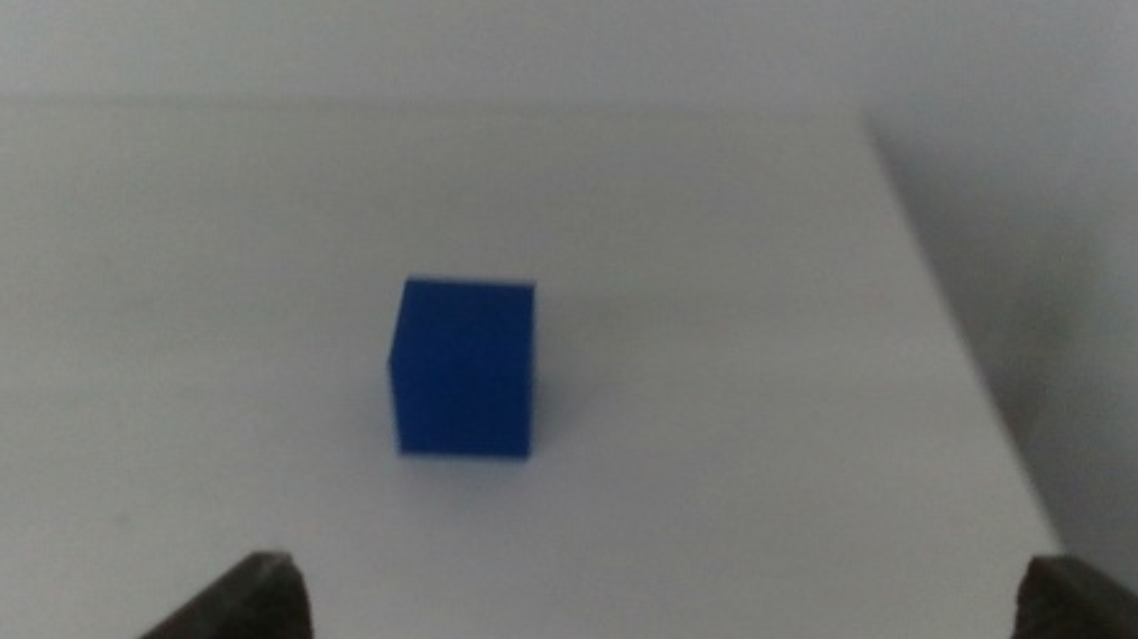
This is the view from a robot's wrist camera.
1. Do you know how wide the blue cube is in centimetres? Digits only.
5.1
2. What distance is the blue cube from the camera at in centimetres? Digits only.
41.5
